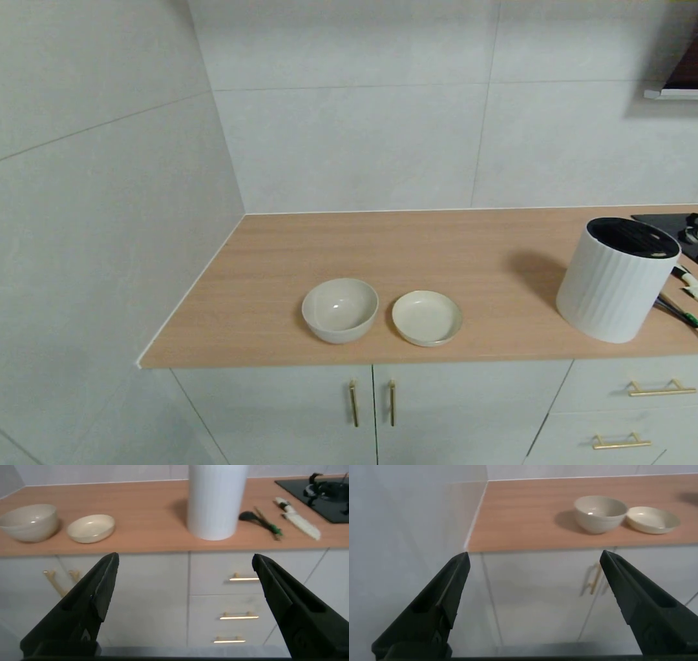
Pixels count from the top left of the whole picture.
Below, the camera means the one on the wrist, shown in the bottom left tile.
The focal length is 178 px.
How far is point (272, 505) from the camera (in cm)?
65.1
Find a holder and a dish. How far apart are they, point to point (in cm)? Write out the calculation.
Holder: at (216, 500), depth ≈ 41.9 cm
Dish: at (91, 527), depth ≈ 57.3 cm
Difference in the image plane ≈ 36.9 cm
Depth difference = 57.3 - 41.9 = 15.4 cm
Straight-line distance = sqrt(difference in the image plane^2 + depth difference^2) = sqrt(36.9^2 + 15.4^2) = 40.0 cm
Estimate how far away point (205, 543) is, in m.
0.485
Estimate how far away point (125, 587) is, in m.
0.626
